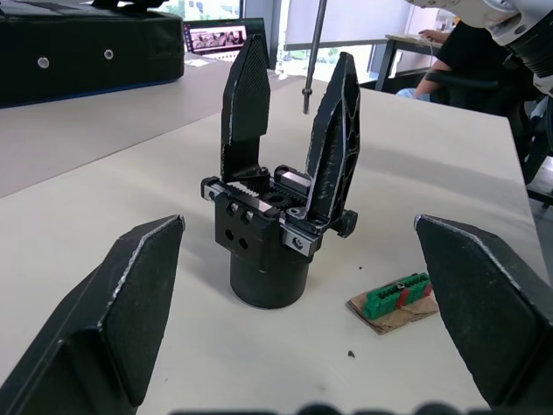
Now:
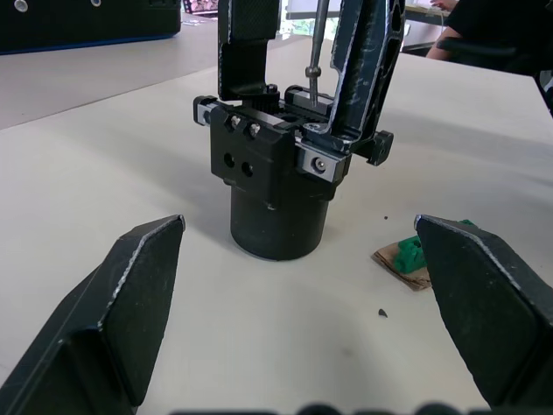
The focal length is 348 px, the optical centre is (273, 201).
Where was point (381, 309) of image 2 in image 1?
[351, 351]
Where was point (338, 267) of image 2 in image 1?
[317, 314]
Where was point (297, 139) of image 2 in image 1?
[282, 221]
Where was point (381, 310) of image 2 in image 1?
[350, 351]
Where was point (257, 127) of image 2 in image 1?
[251, 214]
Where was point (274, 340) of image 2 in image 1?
[263, 378]
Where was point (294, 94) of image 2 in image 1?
[281, 175]
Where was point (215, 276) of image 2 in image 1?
[217, 323]
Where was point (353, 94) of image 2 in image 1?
[323, 192]
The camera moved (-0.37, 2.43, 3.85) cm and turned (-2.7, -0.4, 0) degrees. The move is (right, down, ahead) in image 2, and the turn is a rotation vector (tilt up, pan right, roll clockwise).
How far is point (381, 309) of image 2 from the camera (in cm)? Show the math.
Match in image 1: (351, 351)
Lens distortion: small
With the camera's turn undone = (351, 351) rotated by (2.7, 0.4, 0) degrees = (352, 332)
Parallax in x = 352 - 381 = -29 px
Pixels from centre = 352 - 273 = 79 px
Depth = (focal length × move right - pixels from centre × move ahead) / parallax = (348 × (-0.37) - 79 × 3.85) / (-29) = (-128.76 - 304.15) / (-29) = -432.91 / (-29) = 14.9 cm
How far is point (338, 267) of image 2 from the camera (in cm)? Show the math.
Match in image 1: (317, 314)
Lens distortion: small
With the camera's turn undone = (317, 314) rotated by (2.7, 0.4, 0) degrees = (319, 296)
Parallax in y = 296 - 267 = 29 px
Pixels from centre = 296 - 201 = 95 px
Depth = (focal length × move down - pixels from centre × move ahead) / parallax = (348 × 2.43 - 95 × 3.85) / 29 = (845.64 - 365.75) / 29 = 479.89 / 29 = 16.5 cm
